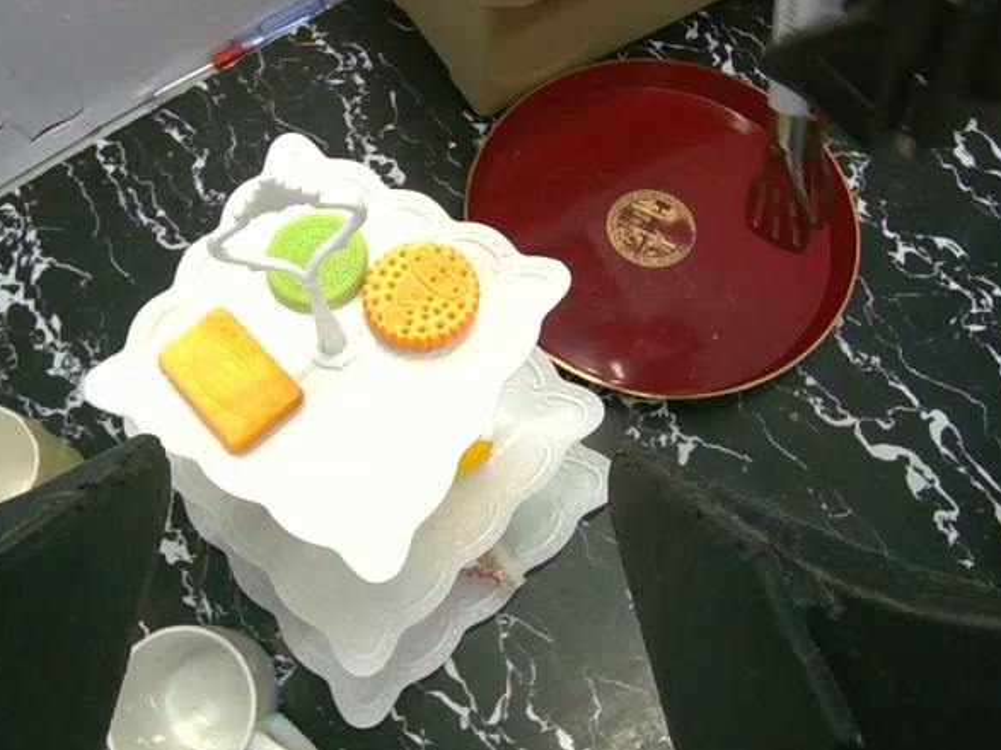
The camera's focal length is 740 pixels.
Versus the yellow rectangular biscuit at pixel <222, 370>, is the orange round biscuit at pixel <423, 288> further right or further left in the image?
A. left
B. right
B. right
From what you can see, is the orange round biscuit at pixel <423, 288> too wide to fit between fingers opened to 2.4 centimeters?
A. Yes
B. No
A. Yes
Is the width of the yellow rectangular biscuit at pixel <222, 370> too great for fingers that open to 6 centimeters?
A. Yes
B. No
B. No
